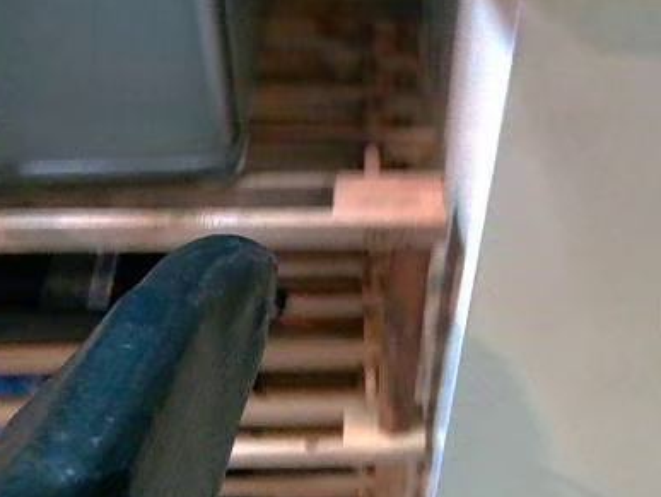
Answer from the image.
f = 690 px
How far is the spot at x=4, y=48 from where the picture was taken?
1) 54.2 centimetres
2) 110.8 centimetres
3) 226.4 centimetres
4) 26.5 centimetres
4) 26.5 centimetres
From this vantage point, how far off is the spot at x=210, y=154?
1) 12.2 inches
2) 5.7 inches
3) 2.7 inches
1) 12.2 inches
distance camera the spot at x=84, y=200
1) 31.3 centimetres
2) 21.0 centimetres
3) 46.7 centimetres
1) 31.3 centimetres
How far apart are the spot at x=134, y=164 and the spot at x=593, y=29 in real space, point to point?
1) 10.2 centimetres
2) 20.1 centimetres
2) 20.1 centimetres
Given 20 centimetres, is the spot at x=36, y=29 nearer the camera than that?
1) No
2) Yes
1) No
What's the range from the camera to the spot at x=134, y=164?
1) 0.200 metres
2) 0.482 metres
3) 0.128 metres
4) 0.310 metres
4) 0.310 metres
